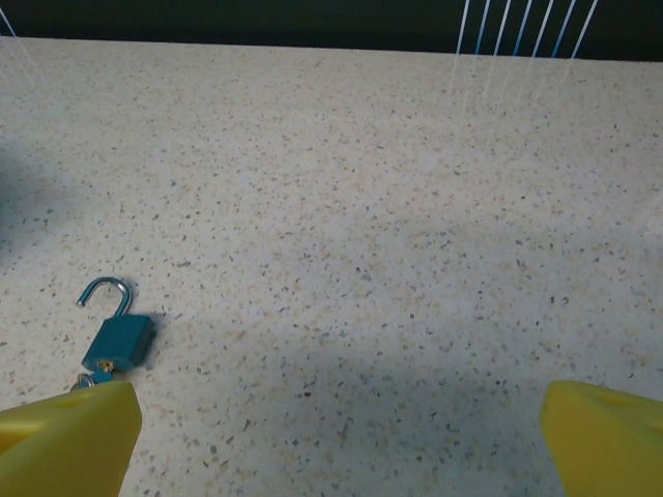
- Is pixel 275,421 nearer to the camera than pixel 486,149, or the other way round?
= pixel 275,421
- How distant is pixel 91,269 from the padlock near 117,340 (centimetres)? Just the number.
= 6.5
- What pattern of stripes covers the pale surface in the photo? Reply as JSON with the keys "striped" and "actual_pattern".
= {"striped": false, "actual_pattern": "small scattered speckles"}
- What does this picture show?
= An open teal padlock lies on a pale speckled surface, with two yellow gripper fingers at the lower corners and a dark area along the top.
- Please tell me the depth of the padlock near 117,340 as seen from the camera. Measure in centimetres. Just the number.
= 18.2
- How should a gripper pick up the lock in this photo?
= Grip it by opposite sides of its solid body rather than by the open shackle, which can swing.
